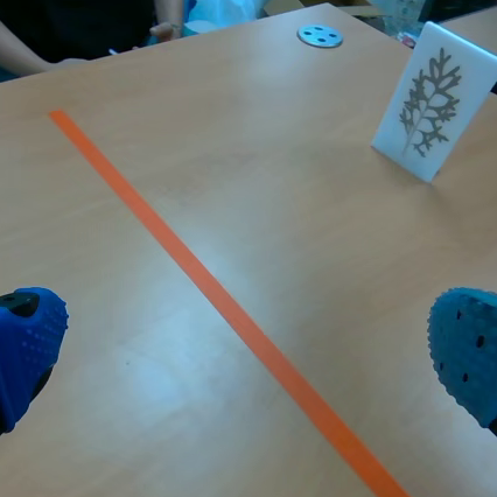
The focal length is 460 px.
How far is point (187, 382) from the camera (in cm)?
36.6
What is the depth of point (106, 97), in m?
0.605
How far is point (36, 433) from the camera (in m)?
0.332
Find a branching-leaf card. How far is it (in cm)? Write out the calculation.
Position in the image: (435, 103)
Endpoints: (398, 162), (468, 41)
Size in the image = √((468 - 398)² + (162 - 41)²) = 140 px
True size ≈ 14.6 cm
Depth = focal length × true size / size in the image = 460 × 14.6 / 140 = 48.0 cm
